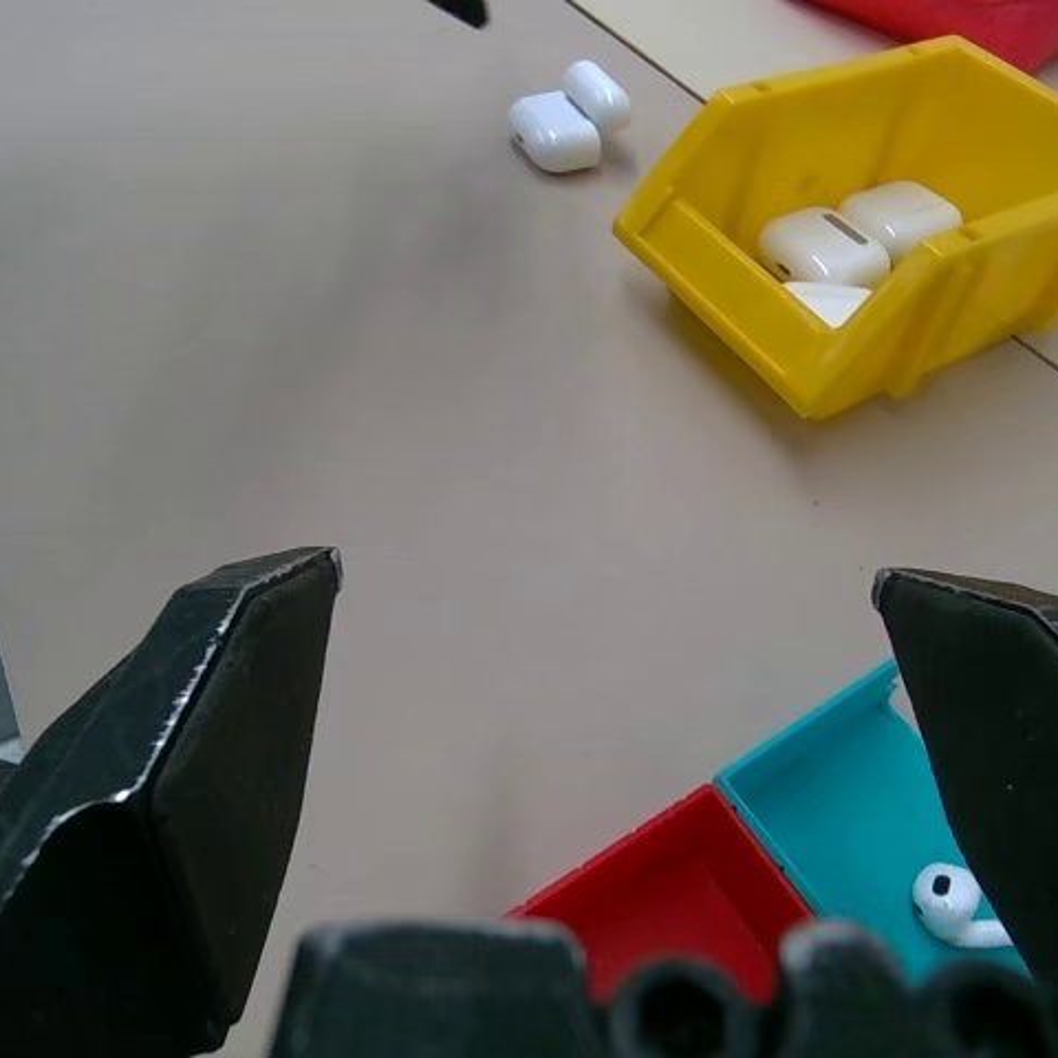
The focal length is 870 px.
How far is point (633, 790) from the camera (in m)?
0.22
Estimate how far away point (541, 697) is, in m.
0.23
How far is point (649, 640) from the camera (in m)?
0.24
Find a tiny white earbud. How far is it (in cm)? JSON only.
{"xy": [944, 891], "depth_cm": 19.9}
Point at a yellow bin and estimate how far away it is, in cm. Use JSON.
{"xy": [1028, 263], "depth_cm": 29.5}
